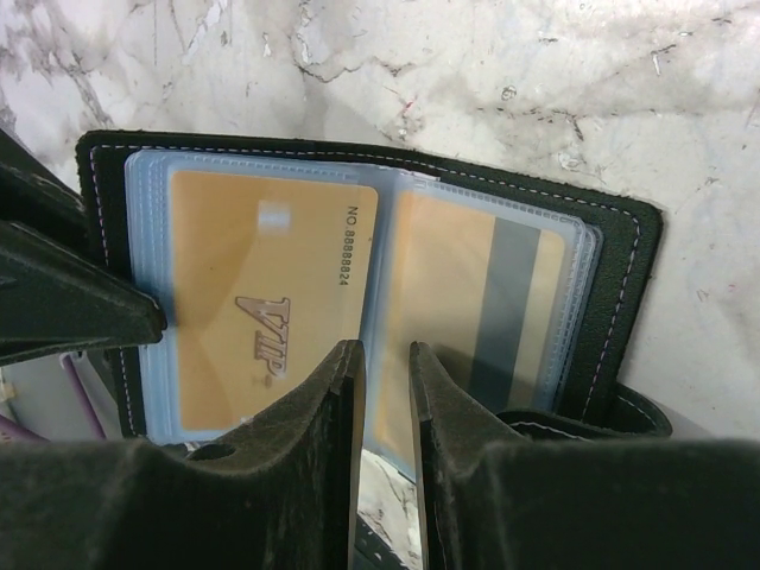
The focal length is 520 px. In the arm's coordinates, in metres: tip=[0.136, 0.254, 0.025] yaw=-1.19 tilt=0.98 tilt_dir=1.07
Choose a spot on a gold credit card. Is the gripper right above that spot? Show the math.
Gold credit card: pixel (273, 236)
Where the gripper would land: (420, 342)
Offset right in the image: about -0.022 m
Offset up in the image: about 0.034 m
Image right, in the arm's axes = (cos(yaw), sin(yaw)) = (cos(-1.19), sin(-1.19)) = (0.372, -0.928)
Image up, in the arm's axes = (-sin(yaw), cos(yaw)) = (0.928, 0.372)
Move = offset right * image right + offset up * image up = -0.022 * (0.372, -0.928) + 0.034 * (0.928, 0.372) = (0.023, 0.033) m
New position = tip + move = (0.136, 0.254) + (0.023, 0.033) = (0.159, 0.287) m
Distance to move = sqrt(0.023^2 + 0.033^2) = 0.040 m
Lined up (within 0.02 m)? 0.040 >= 0.02, so no
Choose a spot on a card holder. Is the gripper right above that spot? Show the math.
Card holder: pixel (620, 220)
Where the gripper would land: (420, 342)
Offset right in the image: about 0.061 m
Offset up in the image: about 0.039 m
Image right, in the arm's axes = (cos(yaw), sin(yaw)) = (cos(-1.19), sin(-1.19)) = (0.372, -0.928)
Image up, in the arm's axes = (-sin(yaw), cos(yaw)) = (0.928, 0.372)
Move = offset right * image right + offset up * image up = 0.061 * (0.372, -0.928) + 0.039 * (0.928, 0.372) = (0.059, -0.042) m
New position = tip + move = (0.136, 0.254) + (0.059, -0.042) = (0.195, 0.212) m
Distance to move = sqrt(0.059^2 + (-0.042)^2) = 0.072 m
Lined up (within 0.02 m)? 0.072 >= 0.02, so no
